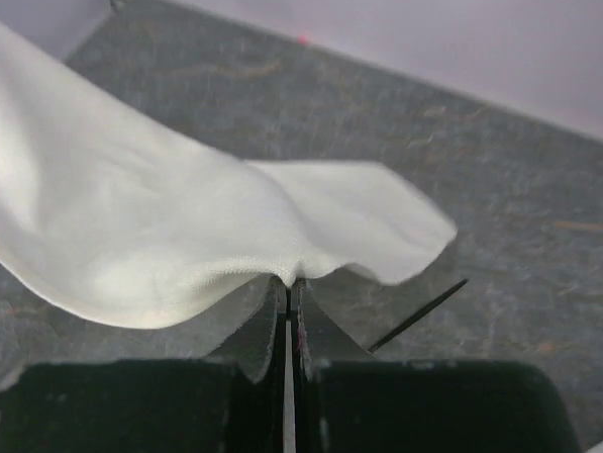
> What's the camera depth reading for the spot at 359,141 (meters)?
0.586 meters
> What's the camera depth reading for the spot at 573,306 (meters)?
0.474 meters
> What's the camera depth reading for the spot at 573,398 (meters)?
0.430 meters
> What's the camera depth reading for the spot at 597,265 (meters)?
0.495 meters
> What's the camera depth reading for the spot at 121,353 (meters)?
0.459 meters
> What's the camera depth reading for the spot at 567,316 (meters)?
0.468 meters
> How far away from the viewer does the spot at 31,293 sit (meters)?
0.493 meters
> Tell me how far it is between the spot at 359,141 and the spot at 567,316. Measure in meters.
0.349 meters
